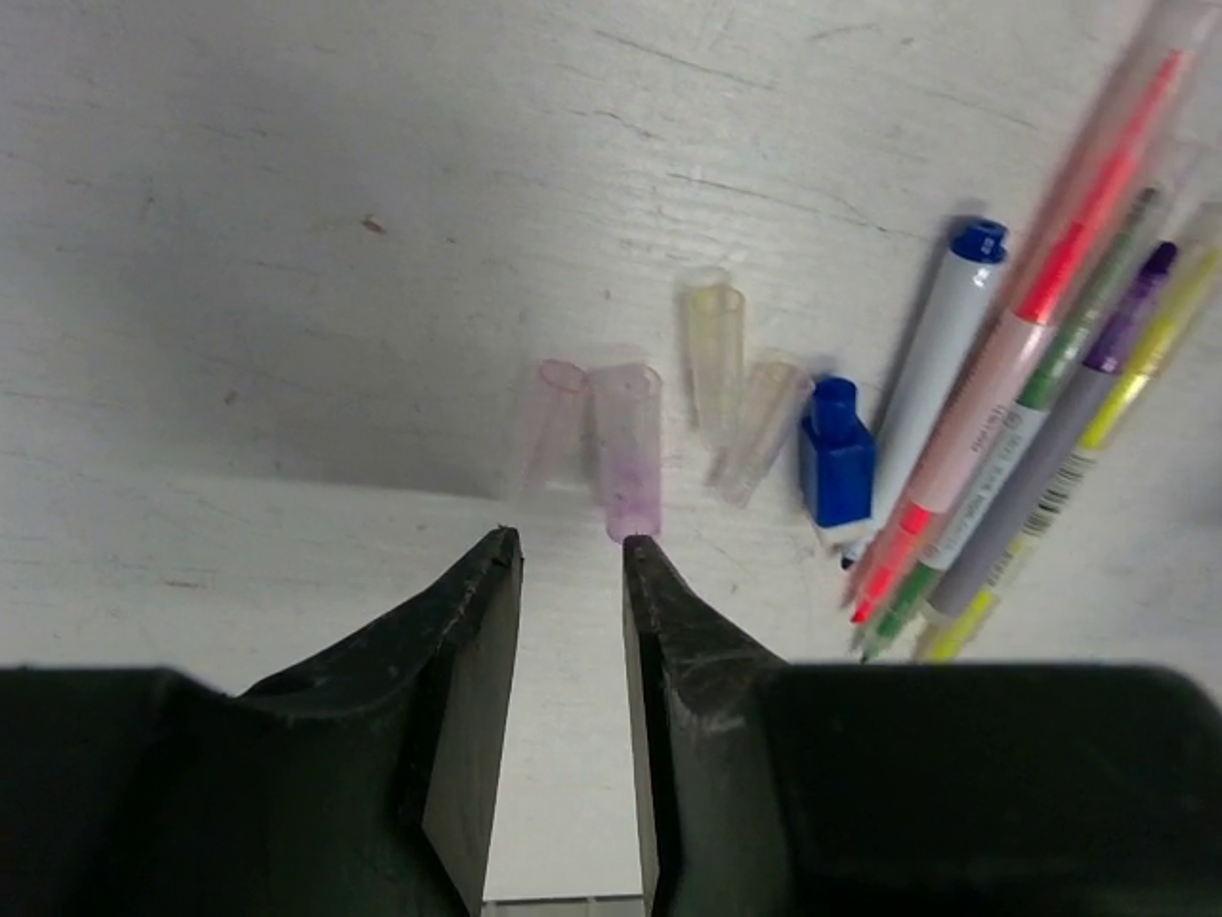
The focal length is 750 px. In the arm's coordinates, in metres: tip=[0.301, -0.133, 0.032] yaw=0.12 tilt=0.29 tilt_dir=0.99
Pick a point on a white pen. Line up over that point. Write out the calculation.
White pen: at (965, 285)
Spot straight below the gripper: (557, 496)
Offset right in the image: about 0.074 m
Offset up in the image: about 0.048 m
Image right, in the arm's axes = (cos(yaw), sin(yaw)) = (cos(0.12), sin(0.12)) = (0.993, 0.120)
Image up, in the arm's axes = (-sin(yaw), cos(yaw)) = (-0.120, 0.993)
Move = offset right * image right + offset up * image up = 0.074 * (0.993, 0.120) + 0.048 * (-0.120, 0.993) = (0.068, 0.057) m
Target = tip + move = (0.301, -0.133) + (0.068, 0.057) = (0.369, -0.076) m
Distance to move = sqrt(0.068^2 + 0.057^2) = 0.089 m
Lined up to begin with (within 0.02 m)? 0.089 >= 0.02, so no
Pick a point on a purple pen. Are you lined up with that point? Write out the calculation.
Purple pen: at (1037, 491)
Spot straight below the gripper: (557, 496)
Offset right in the image: about 0.109 m
Offset up in the image: about -0.005 m
Image right, in the arm's axes = (cos(yaw), sin(yaw)) = (cos(0.12), sin(0.12)) = (0.993, 0.120)
Image up, in the arm's axes = (-sin(yaw), cos(yaw)) = (-0.120, 0.993)
Move = offset right * image right + offset up * image up = 0.109 * (0.993, 0.120) + (-0.005) * (-0.120, 0.993) = (0.109, 0.008) m
Target = tip + move = (0.301, -0.133) + (0.109, 0.008) = (0.410, -0.125) m
Distance to move = sqrt(0.109^2 + 0.008^2) = 0.109 m
Lined up (within 0.02 m)? 0.109 >= 0.02, so no
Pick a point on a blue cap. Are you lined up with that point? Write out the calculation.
Blue cap: at (978, 239)
Spot straight below the gripper: (557, 496)
Offset right in the image: about 0.076 m
Offset up in the image: about 0.055 m
Image right, in the arm's axes = (cos(yaw), sin(yaw)) = (cos(0.12), sin(0.12)) = (0.993, 0.120)
Image up, in the arm's axes = (-sin(yaw), cos(yaw)) = (-0.120, 0.993)
Move = offset right * image right + offset up * image up = 0.076 * (0.993, 0.120) + 0.055 * (-0.120, 0.993) = (0.069, 0.064) m
Target = tip + move = (0.301, -0.133) + (0.069, 0.064) = (0.370, -0.069) m
Distance to move = sqrt(0.069^2 + 0.064^2) = 0.094 m
Lined up (within 0.02 m)? 0.094 >= 0.02, so no
